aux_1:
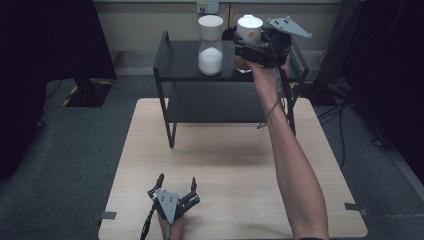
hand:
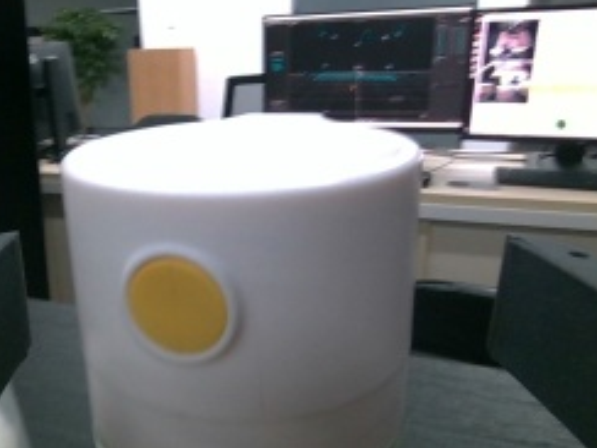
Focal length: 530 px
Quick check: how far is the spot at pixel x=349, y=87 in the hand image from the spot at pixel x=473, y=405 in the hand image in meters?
Around 1.50 m, point to point.

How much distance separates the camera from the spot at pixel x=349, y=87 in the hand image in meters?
About 1.67 m.

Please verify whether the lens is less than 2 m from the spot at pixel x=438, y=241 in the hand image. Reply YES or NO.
YES

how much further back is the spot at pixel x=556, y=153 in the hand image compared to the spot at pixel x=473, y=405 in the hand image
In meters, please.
1.39 m, approximately.

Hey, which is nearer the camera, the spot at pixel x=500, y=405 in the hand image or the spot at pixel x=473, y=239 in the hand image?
The spot at pixel x=500, y=405 in the hand image is nearer.

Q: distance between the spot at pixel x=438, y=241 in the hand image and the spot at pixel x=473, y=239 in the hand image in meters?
Close to 0.08 m.

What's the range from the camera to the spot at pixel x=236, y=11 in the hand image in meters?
Looks like 3.12 m.

